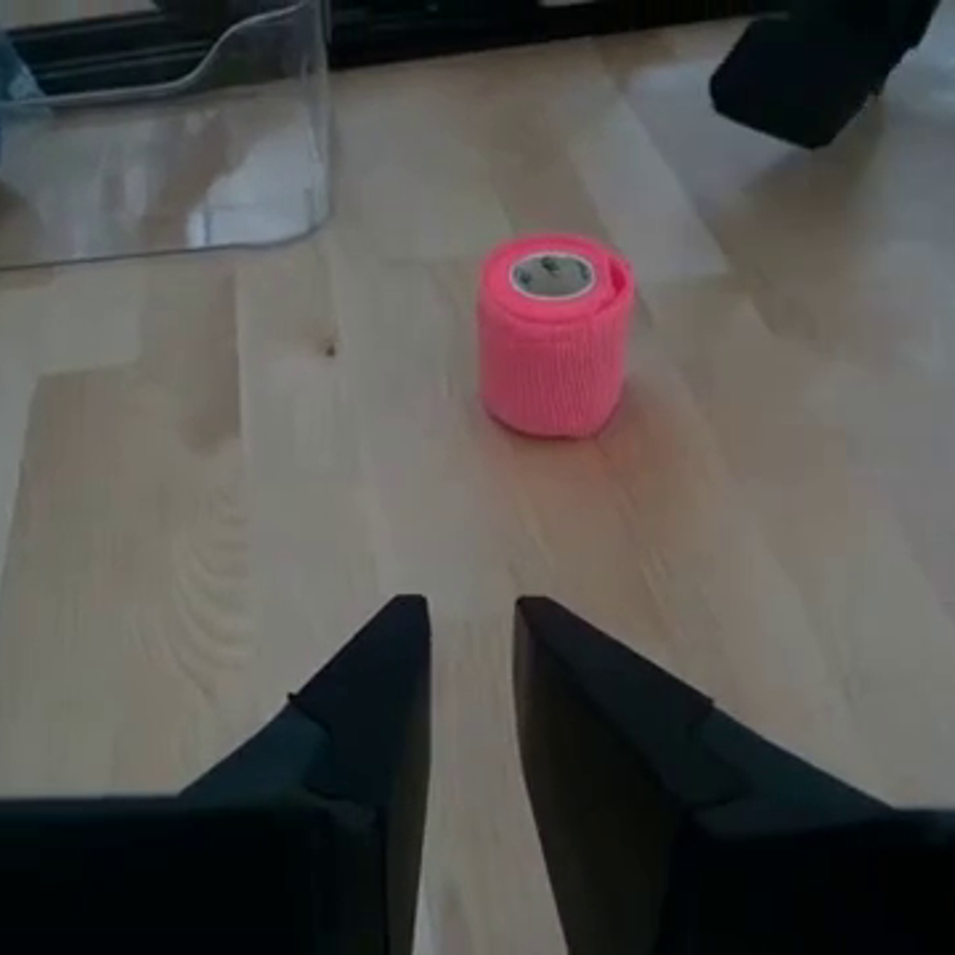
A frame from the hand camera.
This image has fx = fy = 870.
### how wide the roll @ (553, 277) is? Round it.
2 in

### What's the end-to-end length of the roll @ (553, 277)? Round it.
3 in

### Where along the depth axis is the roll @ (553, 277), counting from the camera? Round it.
12 in

